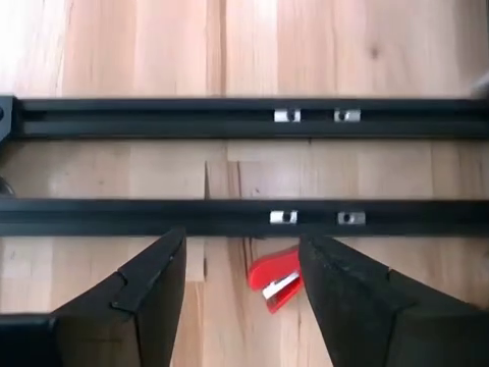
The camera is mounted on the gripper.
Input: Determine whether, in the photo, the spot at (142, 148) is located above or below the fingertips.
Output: above
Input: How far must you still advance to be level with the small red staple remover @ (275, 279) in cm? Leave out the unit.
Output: 5.0
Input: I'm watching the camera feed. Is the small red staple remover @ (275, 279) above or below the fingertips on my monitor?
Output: below
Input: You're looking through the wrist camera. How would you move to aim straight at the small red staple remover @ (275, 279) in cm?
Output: 2.1 right; 5.3 down
